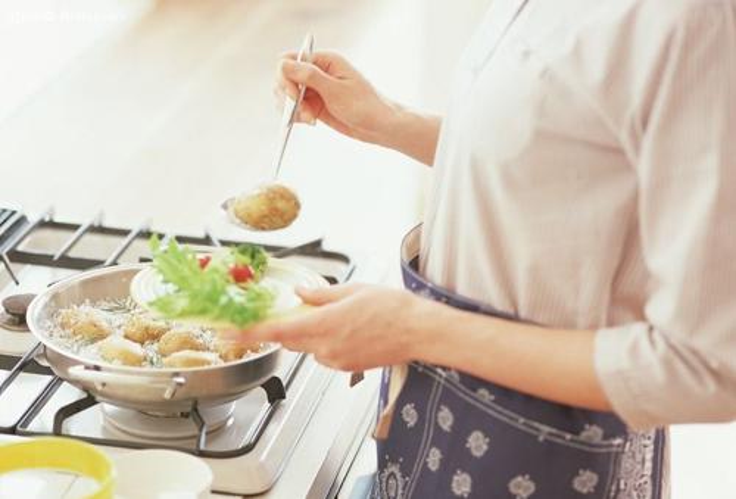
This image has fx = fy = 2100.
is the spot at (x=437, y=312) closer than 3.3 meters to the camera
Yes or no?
yes
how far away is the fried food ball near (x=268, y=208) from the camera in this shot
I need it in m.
2.3 meters
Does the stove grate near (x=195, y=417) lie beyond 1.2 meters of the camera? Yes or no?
yes
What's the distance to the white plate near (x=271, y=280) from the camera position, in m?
2.3 meters
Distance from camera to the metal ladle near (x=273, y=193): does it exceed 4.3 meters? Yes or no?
no
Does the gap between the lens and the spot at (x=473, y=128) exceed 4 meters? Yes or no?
no
